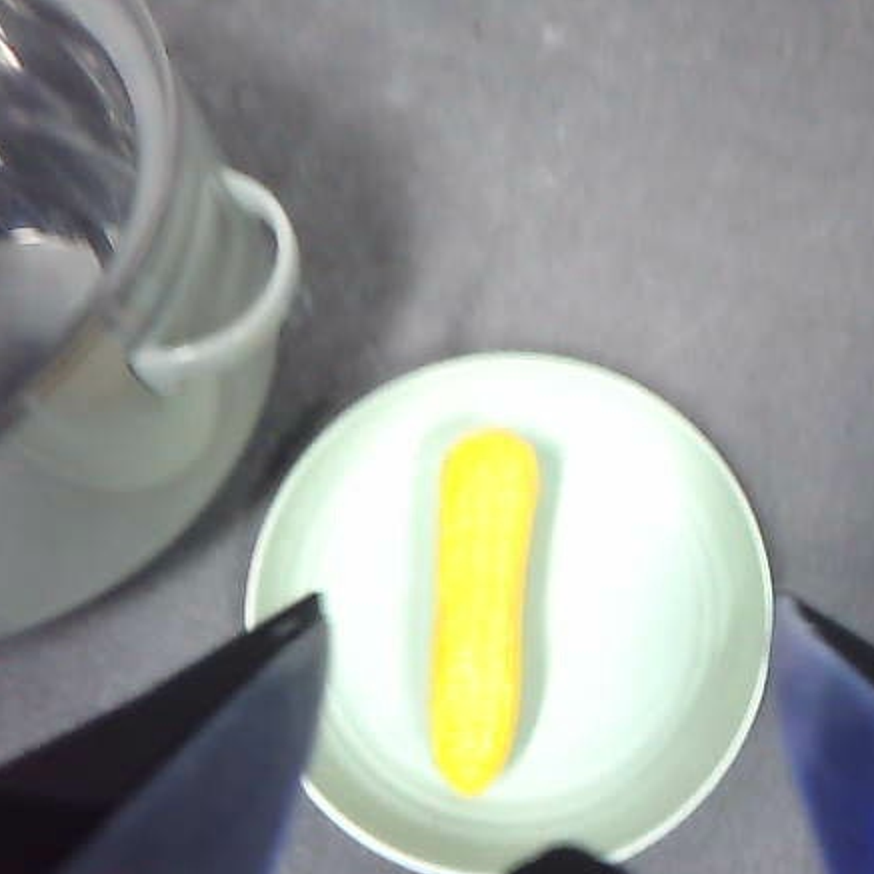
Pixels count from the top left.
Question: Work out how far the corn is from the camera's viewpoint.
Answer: 0.327 m

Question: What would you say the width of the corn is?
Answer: 0.034 m

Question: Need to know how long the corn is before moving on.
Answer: 0.135 m

